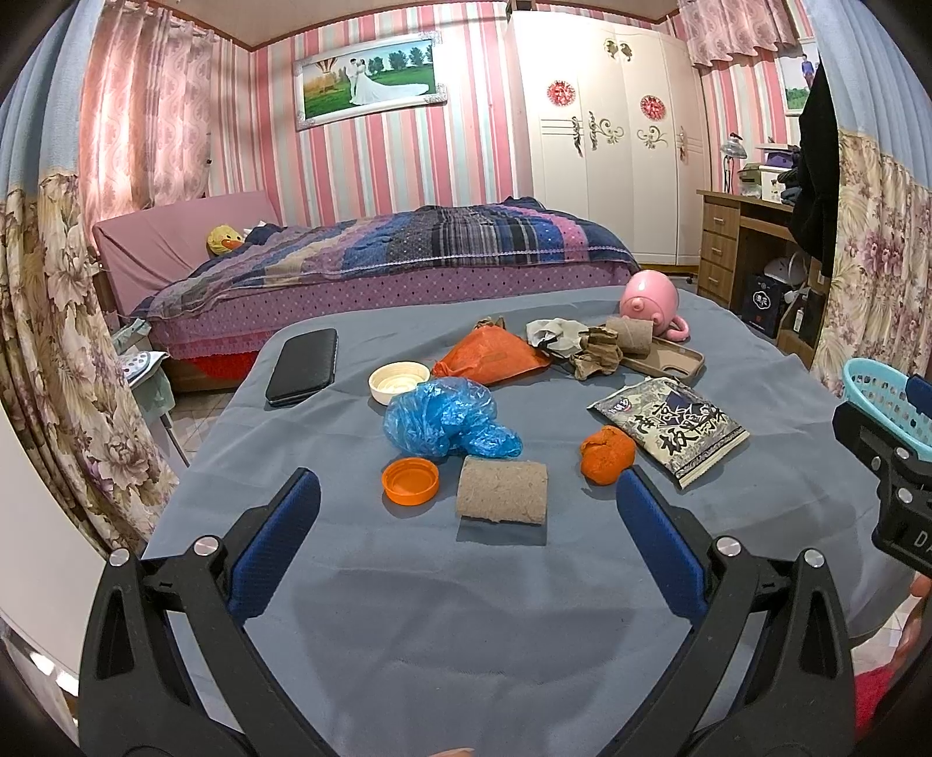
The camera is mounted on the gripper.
the orange bag at [490, 356] ↔ the pink pig mug at [652, 298] distance: 8.6 inches
the orange bag at [490, 356] maximum length: 3.9 inches
larger camera distance the pink pig mug at [652, 298] or the orange cap at [412, 479]: the pink pig mug
depth reading for the orange bag at [490, 356]: 13.9 inches
